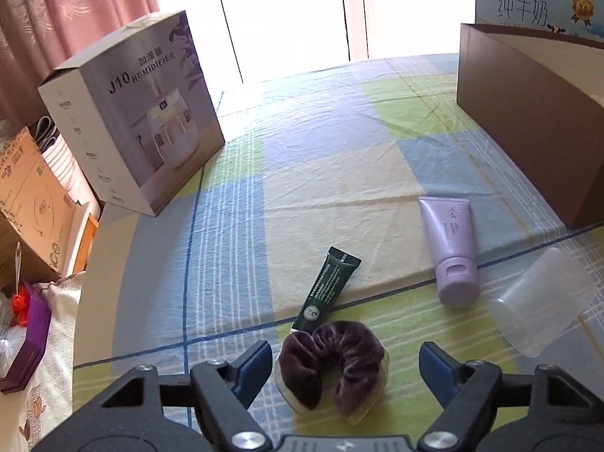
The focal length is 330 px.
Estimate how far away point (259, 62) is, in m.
1.309
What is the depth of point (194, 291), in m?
0.245
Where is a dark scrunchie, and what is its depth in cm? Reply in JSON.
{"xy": [345, 345], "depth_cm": 17.9}
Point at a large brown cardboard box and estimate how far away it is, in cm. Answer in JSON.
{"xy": [538, 91], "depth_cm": 22.6}
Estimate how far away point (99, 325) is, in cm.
23.1
